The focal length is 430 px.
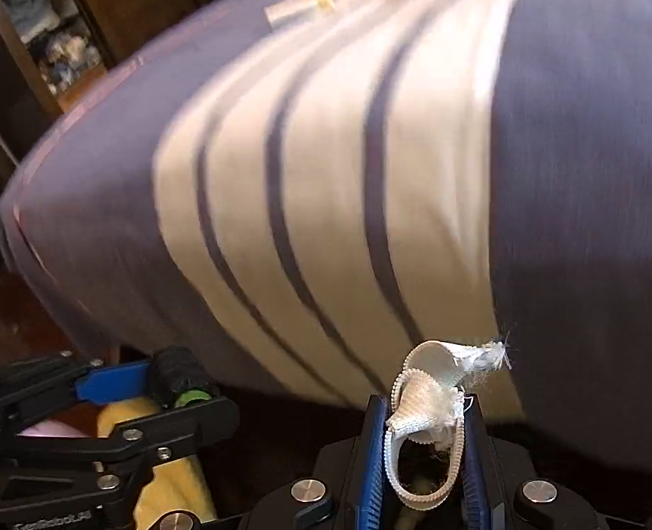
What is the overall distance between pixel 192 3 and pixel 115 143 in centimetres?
159.6

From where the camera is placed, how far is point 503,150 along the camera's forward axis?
5.67 inches

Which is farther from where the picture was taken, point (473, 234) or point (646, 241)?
point (473, 234)

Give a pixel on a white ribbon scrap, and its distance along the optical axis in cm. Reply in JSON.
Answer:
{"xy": [434, 405], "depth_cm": 10.8}

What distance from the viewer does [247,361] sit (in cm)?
35.2

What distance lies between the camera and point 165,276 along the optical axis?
0.292m

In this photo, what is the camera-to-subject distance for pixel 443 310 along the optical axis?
0.591ft

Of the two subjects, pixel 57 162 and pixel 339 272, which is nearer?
pixel 339 272

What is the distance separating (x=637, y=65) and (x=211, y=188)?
211 mm

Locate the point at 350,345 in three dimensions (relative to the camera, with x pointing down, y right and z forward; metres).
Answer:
(0.046, 0.014, 0.248)

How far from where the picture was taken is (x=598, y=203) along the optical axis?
12.6cm

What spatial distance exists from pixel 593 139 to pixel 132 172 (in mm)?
273

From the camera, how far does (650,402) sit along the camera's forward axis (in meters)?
0.151

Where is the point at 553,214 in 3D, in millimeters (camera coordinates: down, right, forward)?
(-19, 78, 135)

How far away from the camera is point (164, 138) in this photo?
0.872ft

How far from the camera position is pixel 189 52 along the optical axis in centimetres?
49.0

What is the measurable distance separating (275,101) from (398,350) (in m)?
0.148
